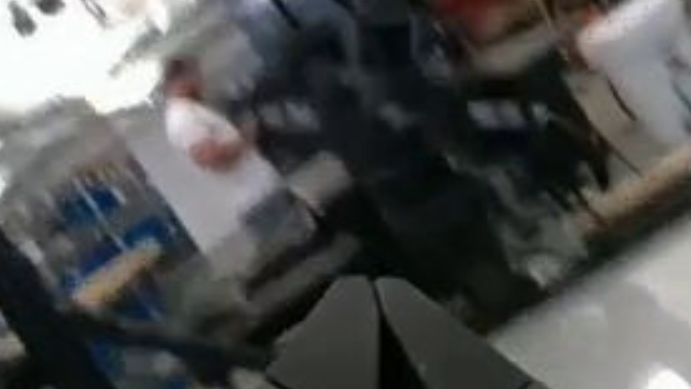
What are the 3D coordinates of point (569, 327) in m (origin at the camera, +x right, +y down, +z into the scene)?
(0.169, 0.101, 0.635)

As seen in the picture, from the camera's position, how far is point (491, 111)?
626 millimetres

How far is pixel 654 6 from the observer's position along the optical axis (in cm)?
334.2

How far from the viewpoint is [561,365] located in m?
0.591

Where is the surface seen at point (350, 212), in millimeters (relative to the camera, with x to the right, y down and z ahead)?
(5, 25, 1170)

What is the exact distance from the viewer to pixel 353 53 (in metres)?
0.606

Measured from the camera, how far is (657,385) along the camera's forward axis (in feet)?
1.637

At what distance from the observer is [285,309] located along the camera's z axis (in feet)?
3.684

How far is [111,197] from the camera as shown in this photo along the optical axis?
4.326 m

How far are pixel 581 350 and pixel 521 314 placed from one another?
0.121 metres

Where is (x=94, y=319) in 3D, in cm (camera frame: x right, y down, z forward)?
(-22.8, 11.3, 72.5)

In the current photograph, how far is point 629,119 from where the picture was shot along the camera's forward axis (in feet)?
11.848

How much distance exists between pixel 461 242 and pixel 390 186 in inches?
3.09

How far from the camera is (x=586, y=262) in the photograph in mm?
703
